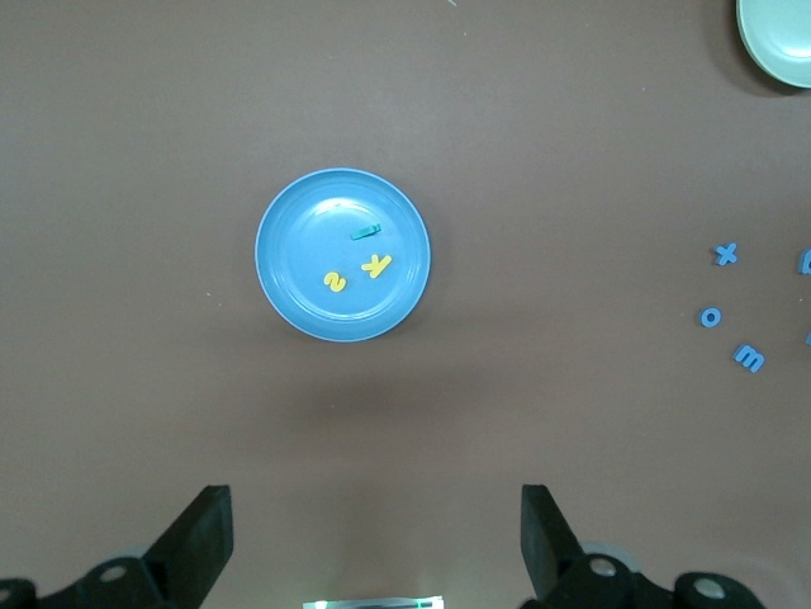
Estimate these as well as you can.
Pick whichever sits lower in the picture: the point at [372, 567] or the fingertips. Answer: The point at [372, 567] is lower in the picture.
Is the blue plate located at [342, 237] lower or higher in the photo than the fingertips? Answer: In the photo, the blue plate located at [342, 237] appears higher than the fingertips.
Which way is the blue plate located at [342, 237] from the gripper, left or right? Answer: My answer: left.
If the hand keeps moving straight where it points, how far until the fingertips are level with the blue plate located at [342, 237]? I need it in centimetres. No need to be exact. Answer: 41 centimetres or so.
